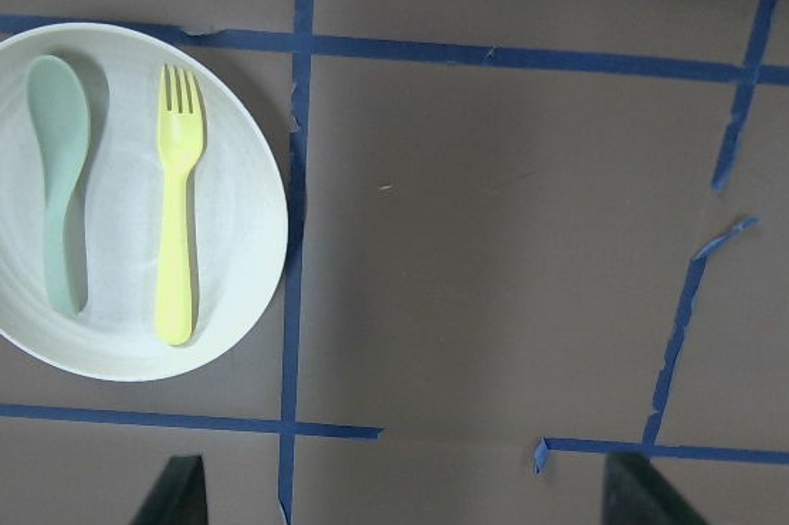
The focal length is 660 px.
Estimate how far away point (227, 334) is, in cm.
39.6
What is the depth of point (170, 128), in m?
0.359
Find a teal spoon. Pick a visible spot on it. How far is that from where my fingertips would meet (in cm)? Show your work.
Where the fingertips would meet: pixel (402, 469), depth ≈ 15.9 cm
Teal spoon: pixel (57, 104), depth ≈ 35.7 cm
Ahead = object depth - fingertip depth = 35.7 - 15.9 = 19.8 cm
Right of the fingertips ≈ -17.2 cm
Down from the fingertips ≈ -14.9 cm
Straight-line distance = sqrt(ahead^2 + right^2 + down^2) = sqrt(19.8^2 + (-17.2)^2 + (-14.9)^2) = 30.2 cm
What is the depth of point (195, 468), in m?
0.137
